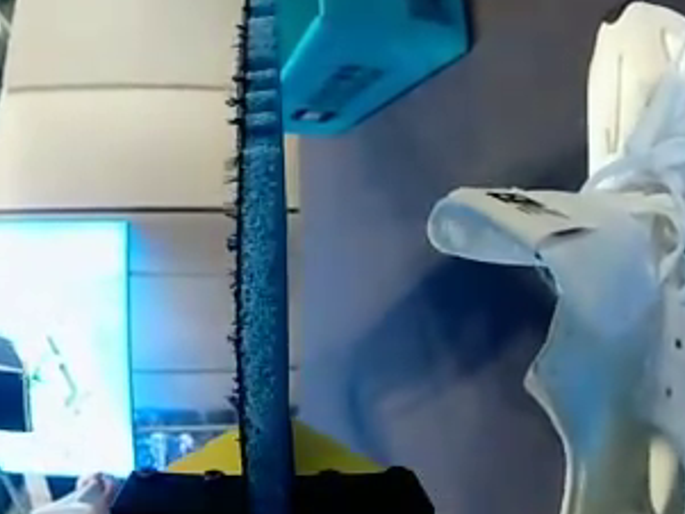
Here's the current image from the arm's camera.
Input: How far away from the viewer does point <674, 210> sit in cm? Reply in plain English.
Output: Around 14.3 cm.
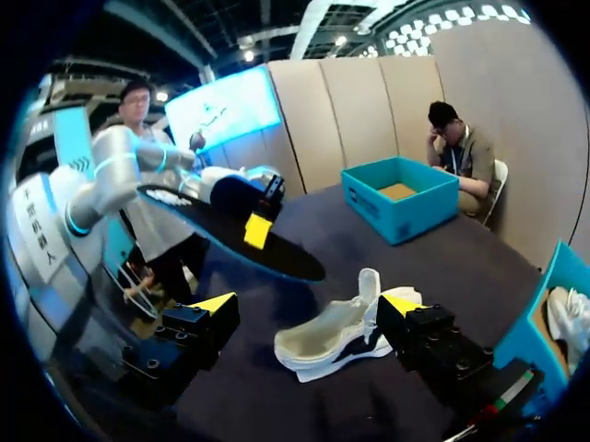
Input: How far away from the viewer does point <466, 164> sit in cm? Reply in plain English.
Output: Around 87.8 cm.
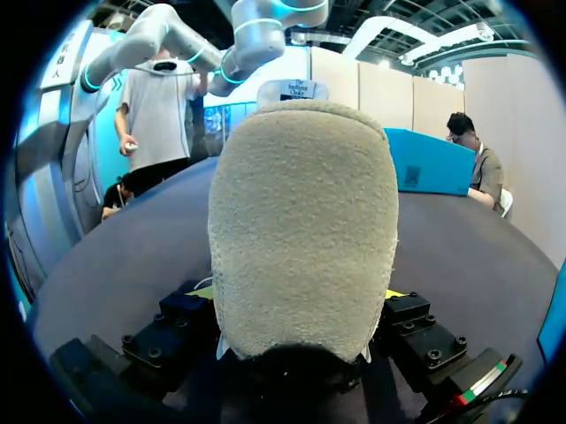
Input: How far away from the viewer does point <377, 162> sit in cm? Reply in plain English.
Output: Around 5.2 cm.
